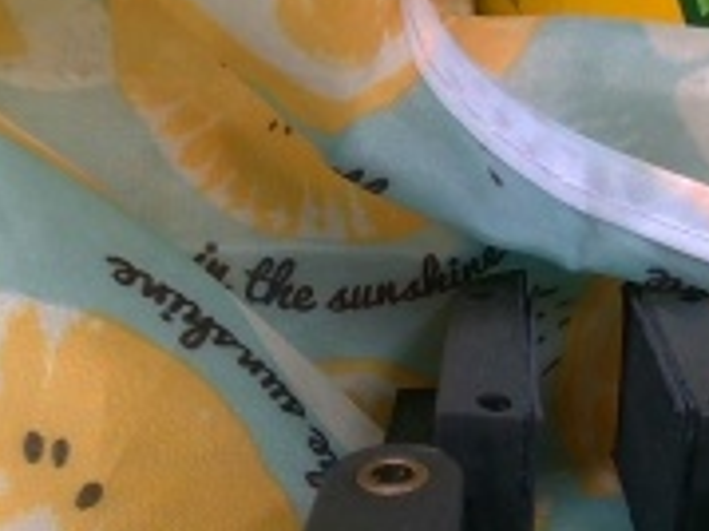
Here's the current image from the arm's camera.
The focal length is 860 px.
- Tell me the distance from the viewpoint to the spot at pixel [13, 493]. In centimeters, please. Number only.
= 7.6
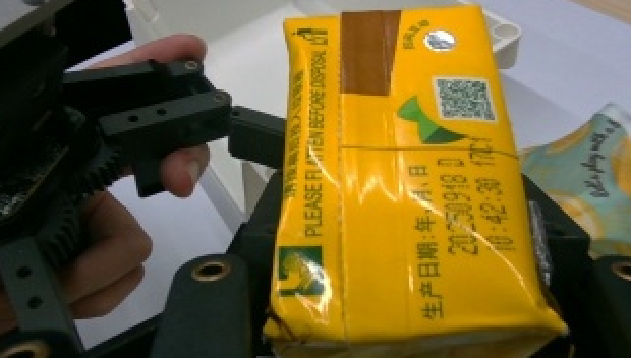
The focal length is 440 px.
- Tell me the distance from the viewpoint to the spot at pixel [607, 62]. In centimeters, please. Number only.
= 34.5
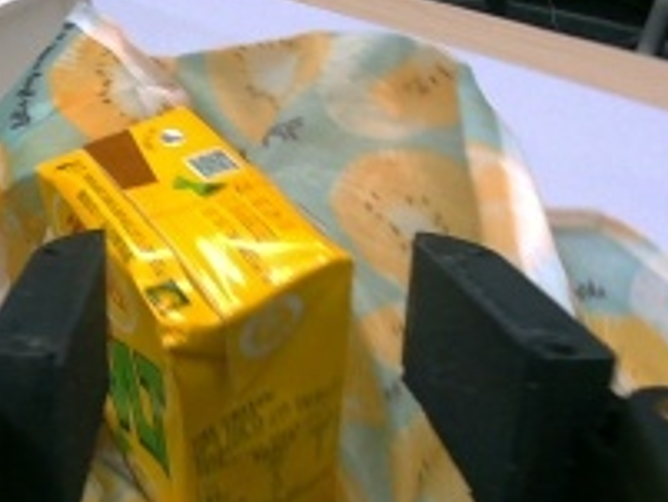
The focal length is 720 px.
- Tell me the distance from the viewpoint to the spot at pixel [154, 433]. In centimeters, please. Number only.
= 14.9
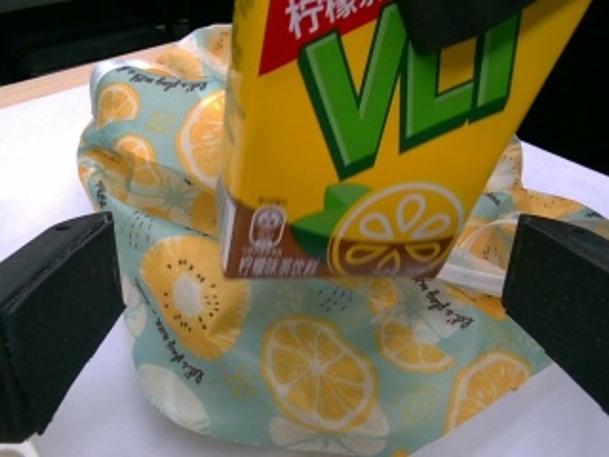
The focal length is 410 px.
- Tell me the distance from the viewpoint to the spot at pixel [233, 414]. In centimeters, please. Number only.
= 14.7
